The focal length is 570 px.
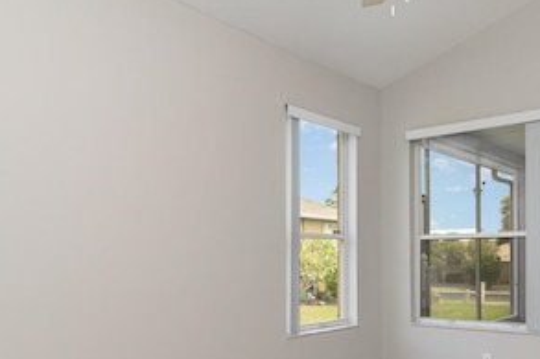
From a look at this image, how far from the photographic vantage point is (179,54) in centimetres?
404

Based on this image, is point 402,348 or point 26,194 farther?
point 402,348

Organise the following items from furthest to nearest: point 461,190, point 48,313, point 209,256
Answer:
point 461,190 → point 209,256 → point 48,313

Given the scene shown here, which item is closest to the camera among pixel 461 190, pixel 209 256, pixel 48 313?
pixel 48 313

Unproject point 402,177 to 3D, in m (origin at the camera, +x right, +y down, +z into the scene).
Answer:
(1.26, -0.02, 5.32)

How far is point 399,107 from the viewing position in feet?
17.9

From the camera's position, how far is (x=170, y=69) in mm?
3982

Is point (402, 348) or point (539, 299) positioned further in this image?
point (402, 348)

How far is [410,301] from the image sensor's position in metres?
5.14

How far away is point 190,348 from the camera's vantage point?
382 centimetres

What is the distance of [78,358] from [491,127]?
3.62 meters

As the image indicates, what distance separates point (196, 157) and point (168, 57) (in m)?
0.64

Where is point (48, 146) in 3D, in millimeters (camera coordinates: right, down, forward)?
(-1140, -150, 3363)

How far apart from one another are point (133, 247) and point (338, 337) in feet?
6.95

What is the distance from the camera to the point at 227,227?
4.17m

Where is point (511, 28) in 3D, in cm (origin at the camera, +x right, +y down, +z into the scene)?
(204, -127, 473)

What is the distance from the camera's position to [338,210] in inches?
205

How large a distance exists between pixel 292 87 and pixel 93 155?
1812mm

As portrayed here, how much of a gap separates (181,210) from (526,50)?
120 inches

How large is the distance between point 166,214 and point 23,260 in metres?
0.90

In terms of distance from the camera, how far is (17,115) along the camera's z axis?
10.7 feet

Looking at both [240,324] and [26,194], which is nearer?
[26,194]

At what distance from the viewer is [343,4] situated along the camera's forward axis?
169 inches
